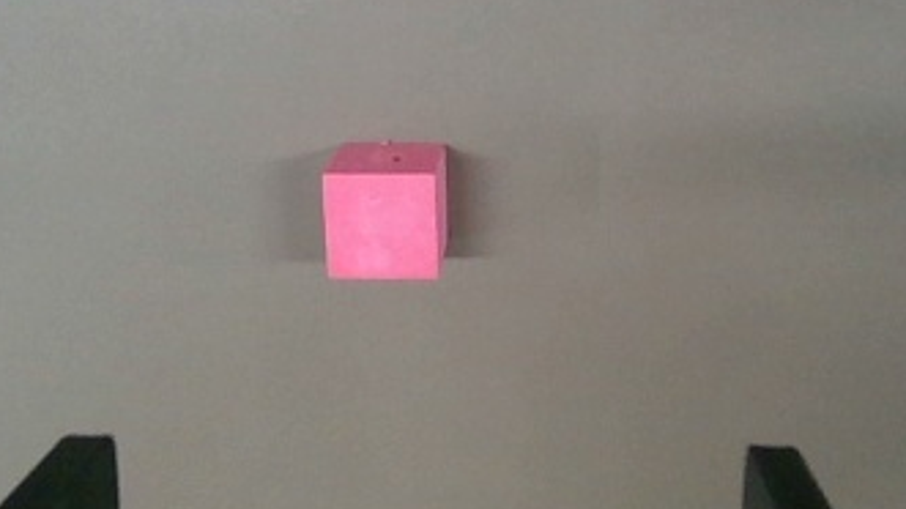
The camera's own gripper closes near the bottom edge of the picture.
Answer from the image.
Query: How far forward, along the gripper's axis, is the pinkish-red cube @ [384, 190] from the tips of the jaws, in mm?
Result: about 388 millimeters
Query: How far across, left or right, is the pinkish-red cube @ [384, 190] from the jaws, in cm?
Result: left by 5.0 centimeters
